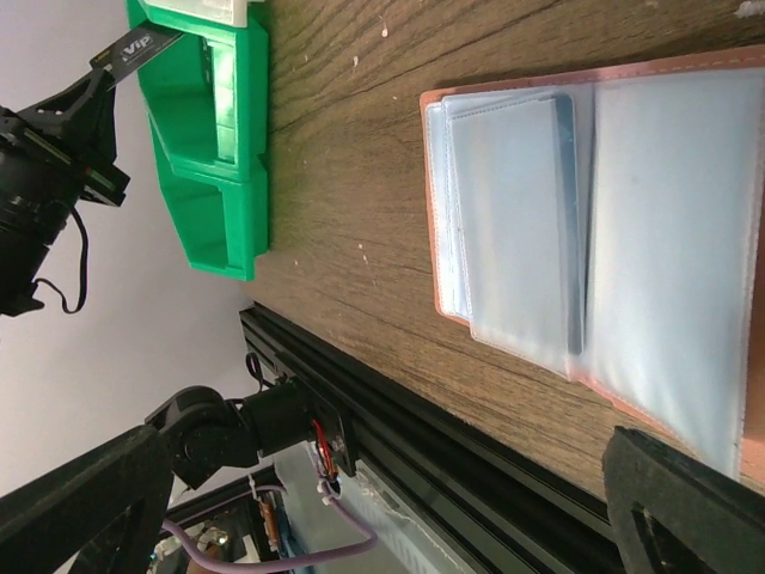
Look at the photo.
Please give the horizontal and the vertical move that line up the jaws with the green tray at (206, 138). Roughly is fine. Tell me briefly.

16 cm left and 2 cm up should do it.

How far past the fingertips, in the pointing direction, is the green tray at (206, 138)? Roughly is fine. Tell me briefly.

35 cm ahead.

